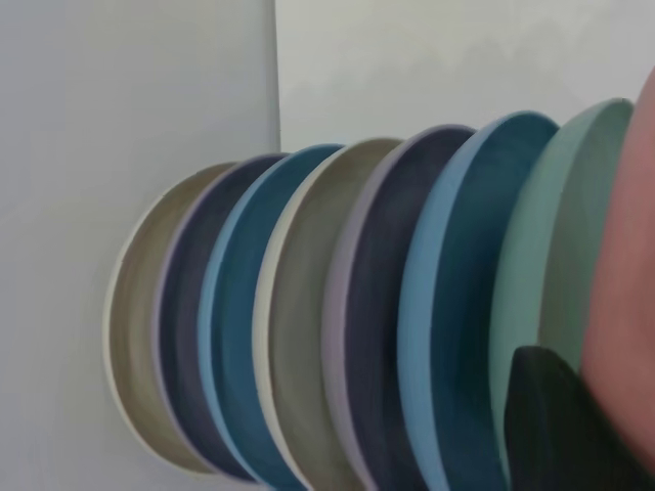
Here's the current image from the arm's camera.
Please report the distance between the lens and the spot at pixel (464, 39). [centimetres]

42.5 centimetres

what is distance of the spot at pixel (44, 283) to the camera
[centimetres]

32.7 centimetres

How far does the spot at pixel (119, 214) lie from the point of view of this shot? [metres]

0.365 metres

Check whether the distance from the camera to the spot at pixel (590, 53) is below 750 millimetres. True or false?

True

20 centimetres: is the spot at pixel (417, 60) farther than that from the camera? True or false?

True

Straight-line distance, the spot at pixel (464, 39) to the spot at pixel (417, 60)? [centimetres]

3.6 centimetres

